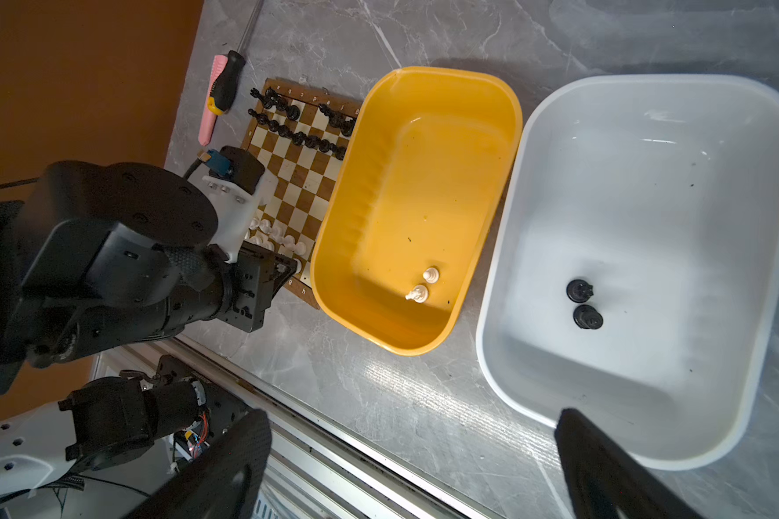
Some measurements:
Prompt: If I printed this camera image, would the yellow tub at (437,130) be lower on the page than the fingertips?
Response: no

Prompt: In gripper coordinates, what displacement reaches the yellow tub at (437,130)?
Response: right 3.4 cm, up 5.3 cm and forward 30.0 cm

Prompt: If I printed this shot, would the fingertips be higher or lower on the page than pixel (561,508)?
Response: higher

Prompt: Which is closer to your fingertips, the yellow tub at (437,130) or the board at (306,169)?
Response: yellow tub

